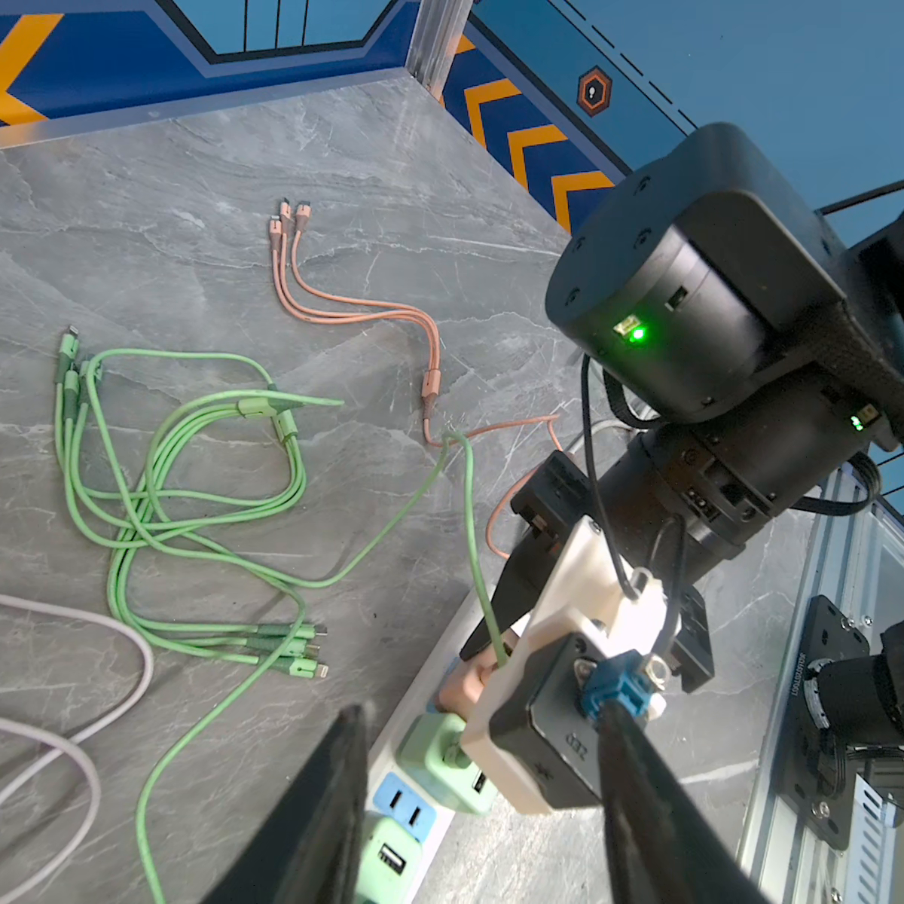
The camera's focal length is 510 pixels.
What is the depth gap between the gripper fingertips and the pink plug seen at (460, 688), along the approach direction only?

107 mm

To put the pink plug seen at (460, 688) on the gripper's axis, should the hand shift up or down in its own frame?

down

